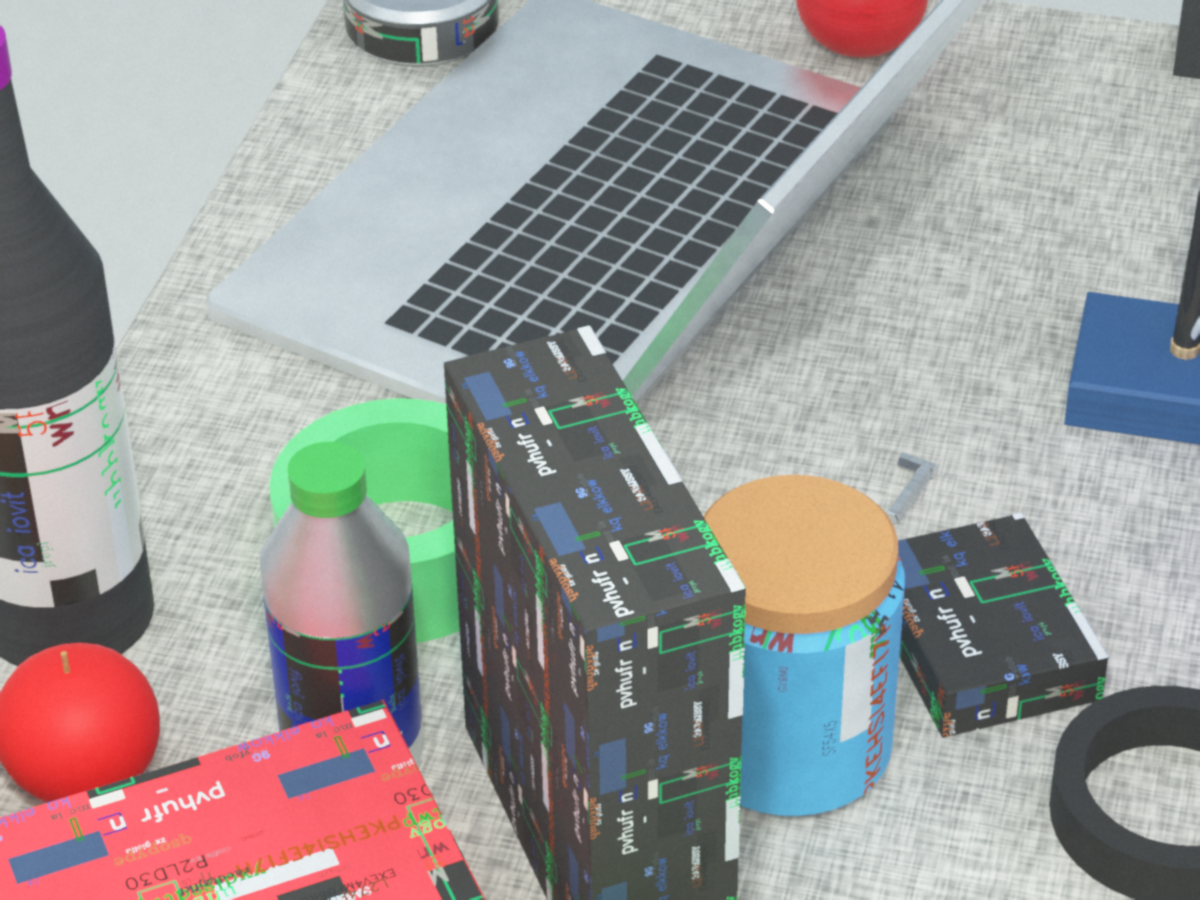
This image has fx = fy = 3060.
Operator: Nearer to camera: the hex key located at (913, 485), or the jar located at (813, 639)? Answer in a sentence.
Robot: It's the jar.
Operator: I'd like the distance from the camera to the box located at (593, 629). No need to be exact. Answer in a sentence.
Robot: That's 105 centimeters.
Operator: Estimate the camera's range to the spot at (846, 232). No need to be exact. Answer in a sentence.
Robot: That's 154 centimeters.
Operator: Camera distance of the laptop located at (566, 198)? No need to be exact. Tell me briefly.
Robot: 155 centimeters.
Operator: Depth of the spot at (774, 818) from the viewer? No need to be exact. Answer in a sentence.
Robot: I'd estimate 125 centimeters.
